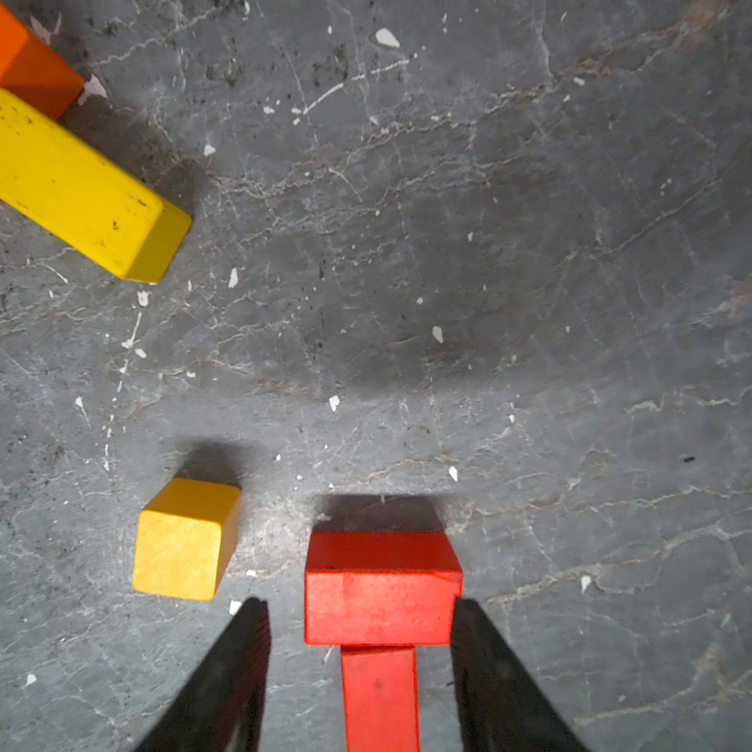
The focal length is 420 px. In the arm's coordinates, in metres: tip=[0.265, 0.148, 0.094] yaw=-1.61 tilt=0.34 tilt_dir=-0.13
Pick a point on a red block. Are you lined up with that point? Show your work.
Red block: pixel (381, 581)
Spot straight below the gripper: (367, 476)
Offset right in the image ≈ 0.006 m
Offset up in the image ≈ -0.029 m
Image right, in the arm's axes = (cos(yaw), sin(yaw)) = (cos(-1.61), sin(-1.61)) = (-0.039, -0.999)
Image up, in the arm's axes = (-sin(yaw), cos(yaw)) = (0.999, -0.039)
Move = offset right · image right + offset up · image up = 0.006 · (-0.039, -0.999) + (-0.029) · (0.999, -0.039) = (-0.029, -0.005) m
Target = tip + move = (0.265, 0.148) + (-0.029, -0.005) = (0.236, 0.143) m
Distance to move = √((-0.029)² + (-0.005)²) = 0.029 m
Lined up (within 0.02 m)? 0.029 ≥ 0.02, so no
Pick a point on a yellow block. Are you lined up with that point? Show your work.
Yellow block: pixel (26, 160)
Spot straight below the gripper: (367, 476)
Offset right in the image ≈ -0.107 m
Offset up in the image ≈ 0.108 m
Image right, in the arm's axes = (cos(yaw), sin(yaw)) = (cos(-1.61), sin(-1.61)) = (-0.039, -0.999)
Image up, in the arm's axes = (-sin(yaw), cos(yaw)) = (0.999, -0.039)
Move = offset right · image right + offset up · image up = -0.107 · (-0.039, -0.999) + 0.108 · (0.999, -0.039) = (0.112, 0.103) m
Target = tip + move = (0.265, 0.148) + (0.112, 0.103) = (0.377, 0.251) m
Distance to move = √(0.112² + 0.103²) = 0.152 m
Lined up (within 0.02 m)? 0.152 ≥ 0.02, so no
